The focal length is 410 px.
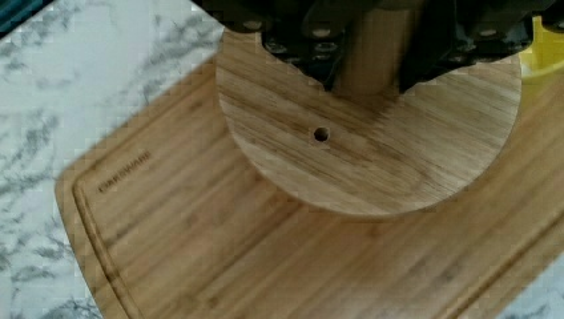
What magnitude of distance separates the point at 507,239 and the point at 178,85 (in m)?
0.282

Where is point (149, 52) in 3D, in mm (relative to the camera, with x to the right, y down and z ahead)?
(-135, -100, 401)

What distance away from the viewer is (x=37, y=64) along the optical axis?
420mm

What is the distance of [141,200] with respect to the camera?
1.067 feet

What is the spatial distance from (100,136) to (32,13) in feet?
0.623

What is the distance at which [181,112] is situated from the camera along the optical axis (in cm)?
34.7

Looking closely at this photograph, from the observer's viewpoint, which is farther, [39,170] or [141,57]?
[141,57]

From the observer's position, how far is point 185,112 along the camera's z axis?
1.136 ft

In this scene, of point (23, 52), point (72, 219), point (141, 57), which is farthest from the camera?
point (23, 52)

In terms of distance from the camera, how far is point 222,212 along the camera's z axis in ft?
1.017

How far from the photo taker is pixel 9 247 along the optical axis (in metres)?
0.348

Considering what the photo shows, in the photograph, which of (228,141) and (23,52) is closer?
(228,141)

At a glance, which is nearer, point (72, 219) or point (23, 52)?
point (72, 219)

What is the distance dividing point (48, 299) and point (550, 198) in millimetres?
383

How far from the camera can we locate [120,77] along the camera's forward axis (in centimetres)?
39.5

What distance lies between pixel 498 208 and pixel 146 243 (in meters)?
0.255

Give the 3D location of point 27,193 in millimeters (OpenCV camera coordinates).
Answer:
(-231, 34, 365)

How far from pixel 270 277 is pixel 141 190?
0.126 meters

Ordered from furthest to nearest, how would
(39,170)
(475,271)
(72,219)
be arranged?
1. (39,170)
2. (72,219)
3. (475,271)

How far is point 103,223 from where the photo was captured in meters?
0.324

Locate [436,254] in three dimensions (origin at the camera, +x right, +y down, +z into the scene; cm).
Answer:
(10.1, 6.7, 27.9)

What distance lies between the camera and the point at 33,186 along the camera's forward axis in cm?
36.6

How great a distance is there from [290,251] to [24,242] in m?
0.232
